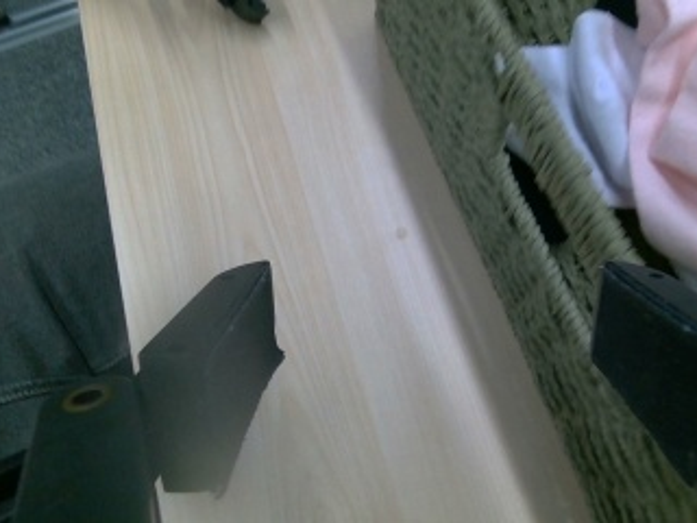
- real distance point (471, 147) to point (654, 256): 4.3in.
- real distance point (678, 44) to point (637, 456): 6.6in.
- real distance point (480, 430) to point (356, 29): 9.4in.
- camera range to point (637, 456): 5.4in.
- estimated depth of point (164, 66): 11.9in.
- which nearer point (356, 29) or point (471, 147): Point (471, 147).
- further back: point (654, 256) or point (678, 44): Point (654, 256).
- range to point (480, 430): 8.4in.
